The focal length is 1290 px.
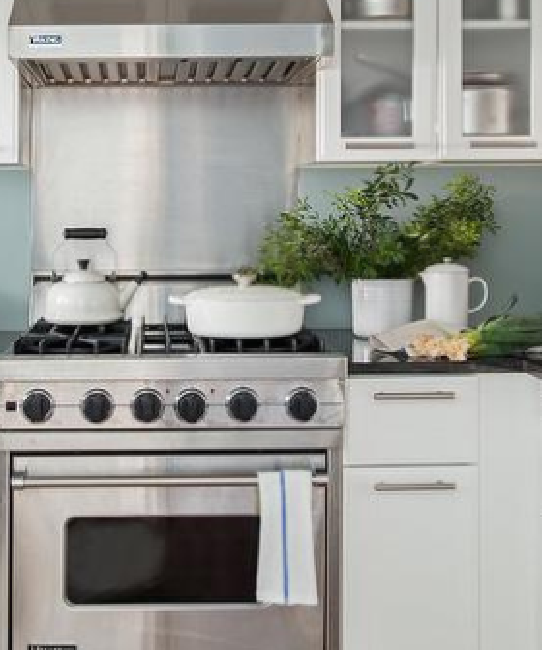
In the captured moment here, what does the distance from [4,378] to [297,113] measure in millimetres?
1260

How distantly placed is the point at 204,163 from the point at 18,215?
55 centimetres

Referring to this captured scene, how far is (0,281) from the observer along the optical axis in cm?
363

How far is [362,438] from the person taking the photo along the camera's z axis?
9.74ft

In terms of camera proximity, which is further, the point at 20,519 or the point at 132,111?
the point at 132,111

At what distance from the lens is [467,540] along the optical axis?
3006mm

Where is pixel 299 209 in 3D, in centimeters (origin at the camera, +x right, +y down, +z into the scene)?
(8, -32, 358)

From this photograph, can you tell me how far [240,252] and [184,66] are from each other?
0.55m

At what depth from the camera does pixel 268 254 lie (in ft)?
11.6

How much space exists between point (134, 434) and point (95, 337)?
28 cm

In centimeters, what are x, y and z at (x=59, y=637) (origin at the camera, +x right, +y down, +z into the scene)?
(-49, 72, 294)

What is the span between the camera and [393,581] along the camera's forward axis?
2.99 meters

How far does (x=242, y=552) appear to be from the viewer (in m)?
2.98

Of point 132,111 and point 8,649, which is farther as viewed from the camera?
point 132,111

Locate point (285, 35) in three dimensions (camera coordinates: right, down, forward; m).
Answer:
(0.03, -0.70, 3.13)

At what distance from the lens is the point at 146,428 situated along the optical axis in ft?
9.60

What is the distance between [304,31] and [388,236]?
63 centimetres

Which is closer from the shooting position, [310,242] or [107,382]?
[107,382]

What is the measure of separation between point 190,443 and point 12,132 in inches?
37.6

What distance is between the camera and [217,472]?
295 centimetres

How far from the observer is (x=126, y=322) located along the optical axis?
3451 millimetres
